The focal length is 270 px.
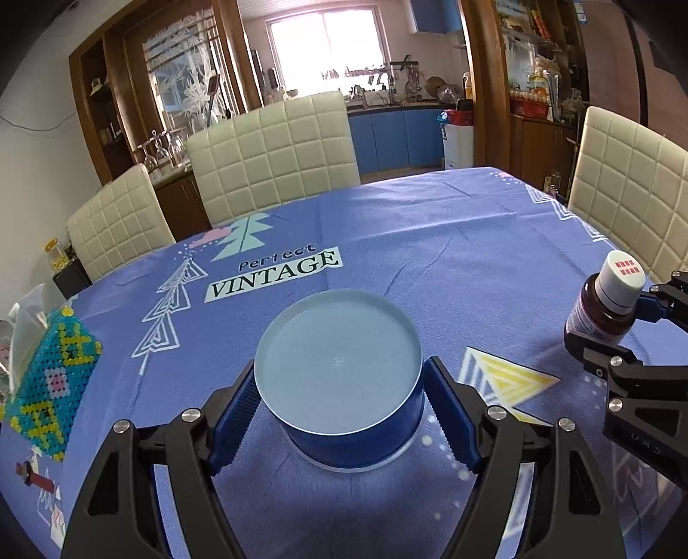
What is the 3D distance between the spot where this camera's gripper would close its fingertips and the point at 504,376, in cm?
11.7

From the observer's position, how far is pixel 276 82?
2328 mm

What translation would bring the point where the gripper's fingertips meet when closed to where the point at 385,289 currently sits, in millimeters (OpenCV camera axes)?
(38, -37, 111)

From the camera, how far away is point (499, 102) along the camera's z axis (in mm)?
1146

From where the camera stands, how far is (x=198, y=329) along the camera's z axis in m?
0.25

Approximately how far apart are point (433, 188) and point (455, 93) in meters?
3.25

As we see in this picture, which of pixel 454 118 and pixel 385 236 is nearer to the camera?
pixel 385 236

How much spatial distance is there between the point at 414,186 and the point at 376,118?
267.4 cm

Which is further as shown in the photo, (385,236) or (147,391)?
(385,236)

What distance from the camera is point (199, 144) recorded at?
49.0cm

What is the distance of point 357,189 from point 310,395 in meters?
0.41

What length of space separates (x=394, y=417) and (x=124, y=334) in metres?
0.37

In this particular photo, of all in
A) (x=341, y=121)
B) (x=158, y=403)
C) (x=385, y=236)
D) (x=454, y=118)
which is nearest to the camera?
(x=158, y=403)

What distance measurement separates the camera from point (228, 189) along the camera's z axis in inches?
22.17

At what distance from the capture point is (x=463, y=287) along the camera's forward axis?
0.733 feet

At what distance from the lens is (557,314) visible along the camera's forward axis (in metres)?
0.17

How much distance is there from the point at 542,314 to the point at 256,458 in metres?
0.25

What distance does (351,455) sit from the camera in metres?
0.10

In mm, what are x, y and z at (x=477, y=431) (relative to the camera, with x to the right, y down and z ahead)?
(41, 43, 65)

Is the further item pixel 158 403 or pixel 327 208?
pixel 327 208

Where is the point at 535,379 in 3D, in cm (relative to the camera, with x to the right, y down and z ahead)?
(13.5, 6.1, 14.3)

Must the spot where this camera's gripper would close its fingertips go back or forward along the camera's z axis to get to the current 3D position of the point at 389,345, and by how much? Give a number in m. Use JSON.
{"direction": "back", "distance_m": 0.025}

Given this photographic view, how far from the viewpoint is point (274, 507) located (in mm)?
117

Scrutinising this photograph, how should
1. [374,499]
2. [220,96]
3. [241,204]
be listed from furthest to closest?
[220,96]
[241,204]
[374,499]

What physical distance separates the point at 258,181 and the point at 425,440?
0.61 meters

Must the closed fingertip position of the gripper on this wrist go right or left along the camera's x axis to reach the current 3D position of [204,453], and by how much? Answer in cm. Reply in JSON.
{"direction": "left", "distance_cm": 4.1}

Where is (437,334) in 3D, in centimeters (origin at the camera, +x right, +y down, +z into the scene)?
(7.2, 3.3, 19.3)
